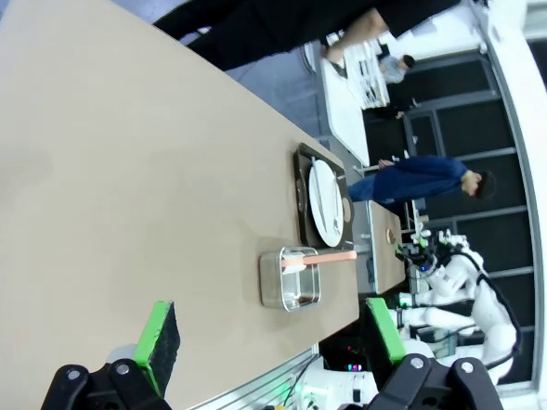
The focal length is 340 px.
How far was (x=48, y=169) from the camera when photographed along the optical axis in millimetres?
309

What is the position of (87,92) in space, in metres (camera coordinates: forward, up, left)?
(0.361, 0.143, 0.231)

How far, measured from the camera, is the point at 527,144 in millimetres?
3147

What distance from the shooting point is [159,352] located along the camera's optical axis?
0.109m

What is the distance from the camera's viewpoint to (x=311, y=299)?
2.458 ft

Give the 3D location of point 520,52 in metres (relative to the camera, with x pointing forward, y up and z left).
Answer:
(3.123, 1.951, -3.127)

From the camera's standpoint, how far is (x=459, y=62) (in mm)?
3684

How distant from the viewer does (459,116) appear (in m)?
3.704

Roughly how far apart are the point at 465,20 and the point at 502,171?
80.96 inches

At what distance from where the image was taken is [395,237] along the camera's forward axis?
271.0 cm

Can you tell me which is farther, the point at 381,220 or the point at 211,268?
the point at 381,220

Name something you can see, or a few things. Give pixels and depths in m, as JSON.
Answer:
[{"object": "table", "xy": [110, 172], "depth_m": 0.383}]

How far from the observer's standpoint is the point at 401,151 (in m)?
3.958

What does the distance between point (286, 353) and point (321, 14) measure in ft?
3.093

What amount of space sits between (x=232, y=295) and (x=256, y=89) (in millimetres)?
2150

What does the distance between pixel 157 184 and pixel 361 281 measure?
186.0 cm

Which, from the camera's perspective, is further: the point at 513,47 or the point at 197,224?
the point at 513,47

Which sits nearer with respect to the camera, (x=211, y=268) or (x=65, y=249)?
(x=65, y=249)
